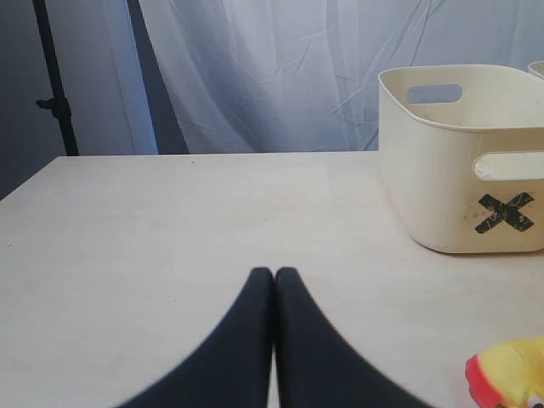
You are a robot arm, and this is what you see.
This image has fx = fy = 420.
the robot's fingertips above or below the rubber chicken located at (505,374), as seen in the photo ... Above.
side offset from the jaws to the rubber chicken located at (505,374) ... Right by 15.4 cm.
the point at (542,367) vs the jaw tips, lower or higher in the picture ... Lower.
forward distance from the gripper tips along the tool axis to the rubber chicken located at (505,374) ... 11.7 cm.
